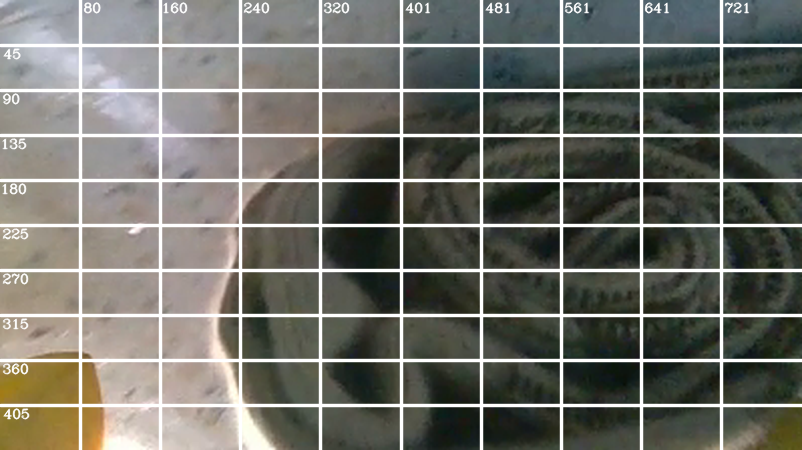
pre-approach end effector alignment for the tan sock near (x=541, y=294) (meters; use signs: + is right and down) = [0.017, -0.025]
